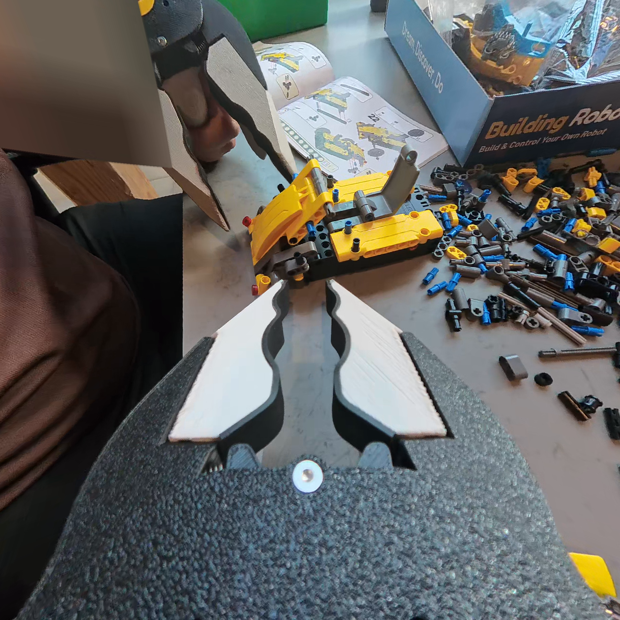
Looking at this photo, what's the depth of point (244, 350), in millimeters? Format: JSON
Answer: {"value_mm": 88}
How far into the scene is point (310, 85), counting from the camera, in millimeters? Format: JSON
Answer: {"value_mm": 320}
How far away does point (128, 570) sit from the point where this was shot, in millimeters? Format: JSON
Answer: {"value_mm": 40}
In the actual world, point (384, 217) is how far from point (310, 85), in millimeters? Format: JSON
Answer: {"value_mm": 258}
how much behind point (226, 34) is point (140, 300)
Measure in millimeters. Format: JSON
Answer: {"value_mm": 187}
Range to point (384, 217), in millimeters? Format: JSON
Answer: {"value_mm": 182}
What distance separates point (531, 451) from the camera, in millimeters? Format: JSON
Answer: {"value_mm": 141}
